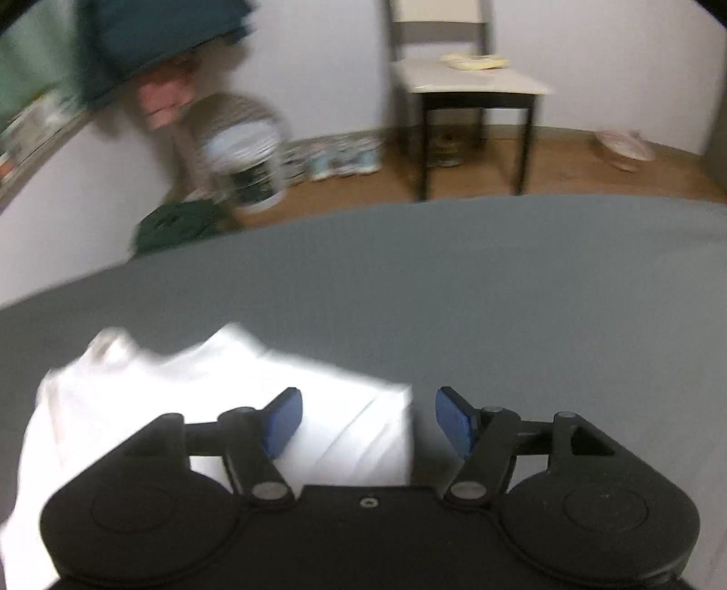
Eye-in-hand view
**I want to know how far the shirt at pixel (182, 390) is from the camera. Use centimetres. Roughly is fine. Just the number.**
20

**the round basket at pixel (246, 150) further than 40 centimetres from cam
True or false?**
True

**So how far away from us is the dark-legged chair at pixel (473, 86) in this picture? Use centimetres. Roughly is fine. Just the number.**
71

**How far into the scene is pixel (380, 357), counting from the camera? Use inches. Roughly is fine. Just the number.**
9

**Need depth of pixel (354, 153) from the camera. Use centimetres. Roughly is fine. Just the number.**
113

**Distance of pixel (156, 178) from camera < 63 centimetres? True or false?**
False

